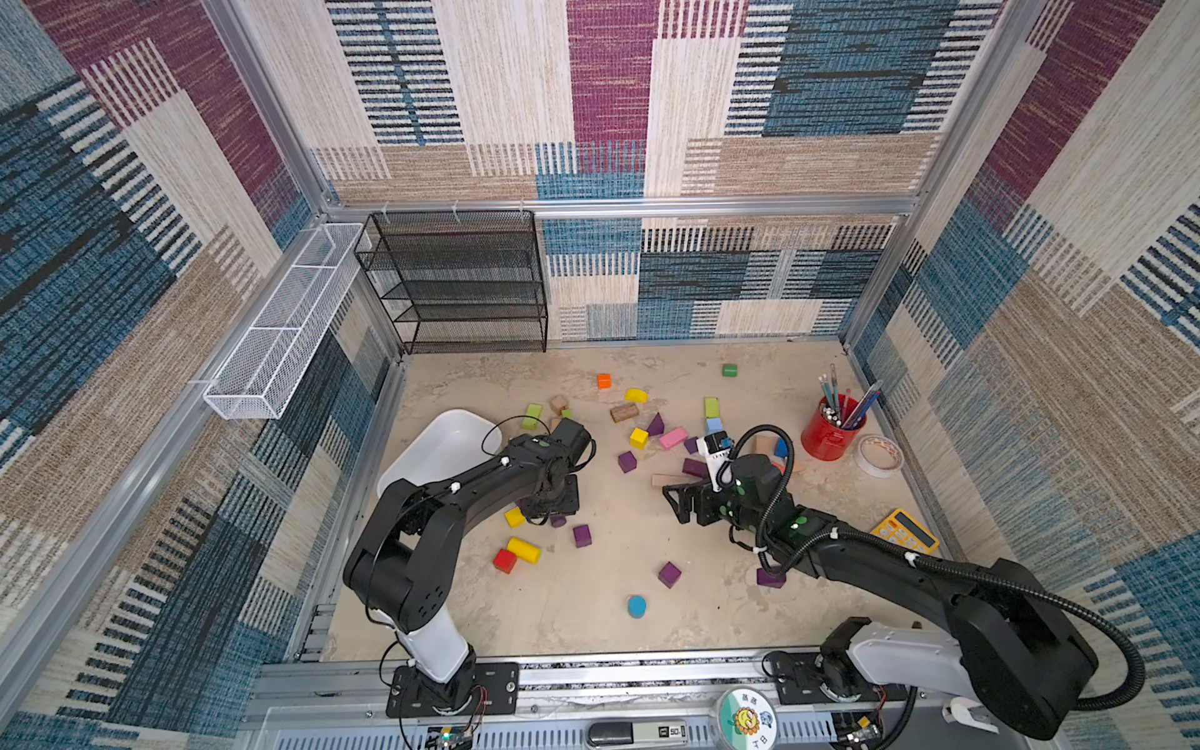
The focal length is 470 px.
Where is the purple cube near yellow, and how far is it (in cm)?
(582, 537), 89.2 cm
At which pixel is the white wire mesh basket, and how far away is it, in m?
(257, 378), 0.717 m
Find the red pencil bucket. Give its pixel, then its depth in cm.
(829, 435), 94.2 cm
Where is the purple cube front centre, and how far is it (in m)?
(668, 574), 0.846 m
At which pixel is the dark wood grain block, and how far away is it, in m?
(623, 411), 1.086 m
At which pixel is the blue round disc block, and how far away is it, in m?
(636, 605), 0.822 m
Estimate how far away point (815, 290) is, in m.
1.16
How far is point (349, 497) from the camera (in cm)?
102.5
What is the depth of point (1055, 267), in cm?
68.8
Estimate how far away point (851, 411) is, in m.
0.96
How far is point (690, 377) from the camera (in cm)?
116.7
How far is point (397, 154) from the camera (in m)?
0.88
